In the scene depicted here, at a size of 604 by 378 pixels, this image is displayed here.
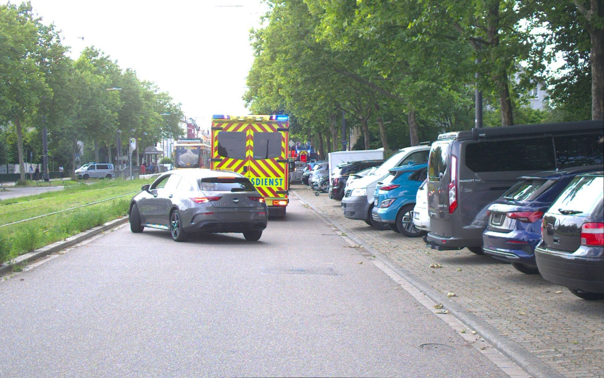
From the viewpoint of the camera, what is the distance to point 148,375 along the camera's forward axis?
25.8 ft

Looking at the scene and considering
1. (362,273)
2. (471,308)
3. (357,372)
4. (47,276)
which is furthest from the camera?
(362,273)

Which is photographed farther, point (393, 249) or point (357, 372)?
point (393, 249)

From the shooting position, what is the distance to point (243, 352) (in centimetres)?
900

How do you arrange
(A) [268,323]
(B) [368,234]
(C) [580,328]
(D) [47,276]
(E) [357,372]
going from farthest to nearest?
(B) [368,234] > (D) [47,276] > (A) [268,323] > (C) [580,328] > (E) [357,372]

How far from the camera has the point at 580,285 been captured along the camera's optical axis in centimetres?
1040

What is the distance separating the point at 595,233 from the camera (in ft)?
33.8

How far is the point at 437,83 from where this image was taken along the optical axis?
51069 millimetres

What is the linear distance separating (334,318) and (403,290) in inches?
112

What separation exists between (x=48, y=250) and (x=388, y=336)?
9.13m

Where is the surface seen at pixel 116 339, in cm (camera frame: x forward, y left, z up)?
(944, 161, -134)

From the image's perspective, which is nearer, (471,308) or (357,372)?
(357,372)

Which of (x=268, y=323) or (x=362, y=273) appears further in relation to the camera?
(x=362, y=273)

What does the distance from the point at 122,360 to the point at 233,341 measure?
4.17ft

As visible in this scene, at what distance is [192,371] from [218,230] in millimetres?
13181

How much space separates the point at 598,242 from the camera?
10.3 m

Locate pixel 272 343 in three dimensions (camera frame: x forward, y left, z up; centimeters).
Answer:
(935, 24, -136)

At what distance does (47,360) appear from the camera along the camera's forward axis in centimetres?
840

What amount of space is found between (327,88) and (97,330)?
49.4m

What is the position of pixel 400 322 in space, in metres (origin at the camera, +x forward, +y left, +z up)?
(10.85, -1.01, -1.37)

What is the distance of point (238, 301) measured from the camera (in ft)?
40.1

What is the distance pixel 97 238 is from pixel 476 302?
36.9ft

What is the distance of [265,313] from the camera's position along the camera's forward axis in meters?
11.4
